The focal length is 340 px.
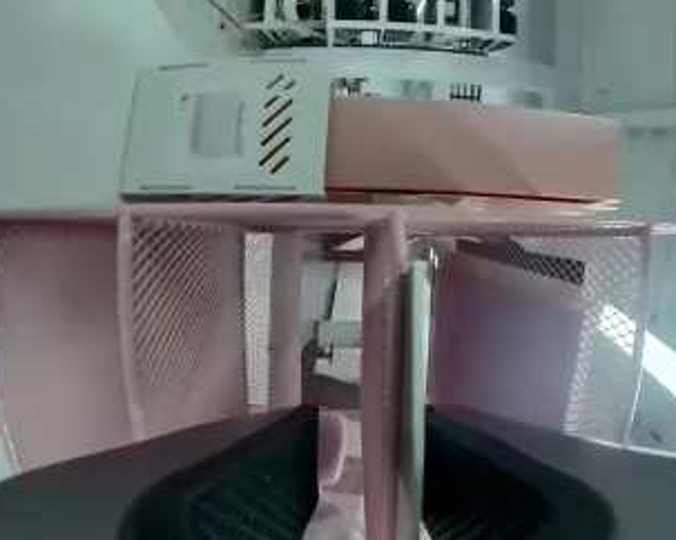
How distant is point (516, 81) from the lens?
2.441 metres

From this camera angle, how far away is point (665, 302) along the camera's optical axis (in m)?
1.596

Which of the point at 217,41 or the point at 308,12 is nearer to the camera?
the point at 217,41

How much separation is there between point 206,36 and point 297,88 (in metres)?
1.973

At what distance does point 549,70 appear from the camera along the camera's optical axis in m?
2.363

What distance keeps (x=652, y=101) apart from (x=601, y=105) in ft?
1.921

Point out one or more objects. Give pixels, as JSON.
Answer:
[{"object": "organizer", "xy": [188, 317]}]

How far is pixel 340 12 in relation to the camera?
210.1 cm

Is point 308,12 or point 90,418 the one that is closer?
point 90,418

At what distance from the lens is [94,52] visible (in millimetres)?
138

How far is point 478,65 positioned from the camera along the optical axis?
242.5 centimetres

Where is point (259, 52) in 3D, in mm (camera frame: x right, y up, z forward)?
(-661, 1746, 2386)

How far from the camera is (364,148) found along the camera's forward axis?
0.183 meters

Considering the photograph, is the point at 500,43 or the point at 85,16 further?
the point at 500,43

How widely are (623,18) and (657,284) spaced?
6.644ft

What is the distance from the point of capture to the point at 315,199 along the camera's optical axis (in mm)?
184

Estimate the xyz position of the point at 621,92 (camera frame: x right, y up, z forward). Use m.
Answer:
(2.135, 1.316, 1.836)

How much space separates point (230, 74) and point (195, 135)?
1.63 inches
